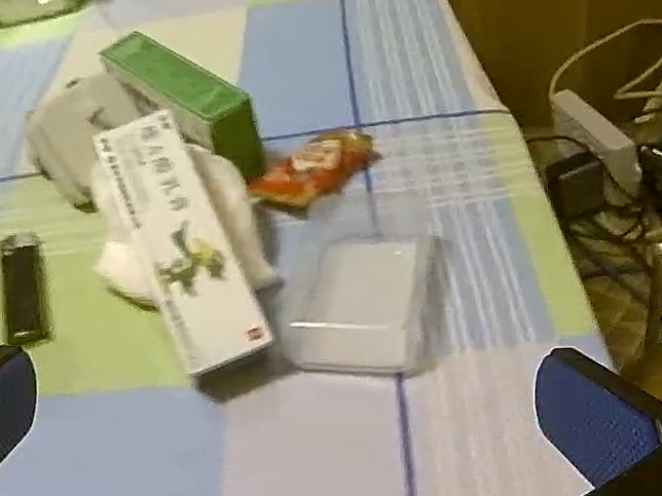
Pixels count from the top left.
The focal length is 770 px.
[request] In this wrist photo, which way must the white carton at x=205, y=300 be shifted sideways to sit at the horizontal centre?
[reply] right
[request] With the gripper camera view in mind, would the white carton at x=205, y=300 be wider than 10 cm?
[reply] no
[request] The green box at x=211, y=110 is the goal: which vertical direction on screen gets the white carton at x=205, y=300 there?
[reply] up
